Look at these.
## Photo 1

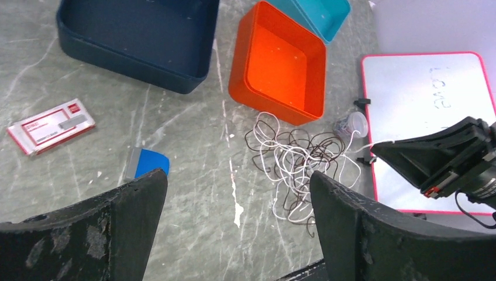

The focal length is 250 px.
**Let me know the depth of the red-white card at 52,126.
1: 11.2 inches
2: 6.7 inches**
1

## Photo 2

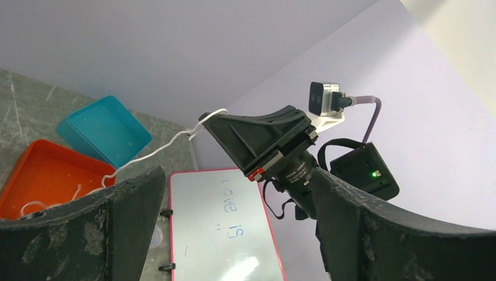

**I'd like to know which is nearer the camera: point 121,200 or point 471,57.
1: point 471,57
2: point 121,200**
2

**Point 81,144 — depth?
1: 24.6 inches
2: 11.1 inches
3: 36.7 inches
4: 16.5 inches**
1

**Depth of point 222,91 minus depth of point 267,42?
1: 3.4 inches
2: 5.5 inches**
2

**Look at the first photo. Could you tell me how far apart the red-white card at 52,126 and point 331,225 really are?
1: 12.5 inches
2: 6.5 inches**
1

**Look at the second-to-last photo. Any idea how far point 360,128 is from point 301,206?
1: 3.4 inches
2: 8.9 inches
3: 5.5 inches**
2

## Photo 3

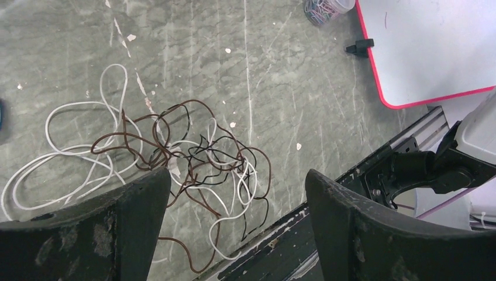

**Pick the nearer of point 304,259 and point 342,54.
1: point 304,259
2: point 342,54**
1

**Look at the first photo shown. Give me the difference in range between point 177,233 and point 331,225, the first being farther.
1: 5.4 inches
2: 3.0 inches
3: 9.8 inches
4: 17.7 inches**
3

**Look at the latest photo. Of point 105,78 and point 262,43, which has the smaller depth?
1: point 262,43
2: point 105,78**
2

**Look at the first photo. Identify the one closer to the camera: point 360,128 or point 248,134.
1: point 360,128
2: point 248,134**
2

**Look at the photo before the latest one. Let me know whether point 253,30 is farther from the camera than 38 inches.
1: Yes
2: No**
2

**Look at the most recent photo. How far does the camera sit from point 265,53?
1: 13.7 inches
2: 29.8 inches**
1

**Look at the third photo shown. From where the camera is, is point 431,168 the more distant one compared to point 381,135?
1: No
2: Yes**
1

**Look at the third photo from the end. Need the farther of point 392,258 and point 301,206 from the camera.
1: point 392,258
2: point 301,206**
2

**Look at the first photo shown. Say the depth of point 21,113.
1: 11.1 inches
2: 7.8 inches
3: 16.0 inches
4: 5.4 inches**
1

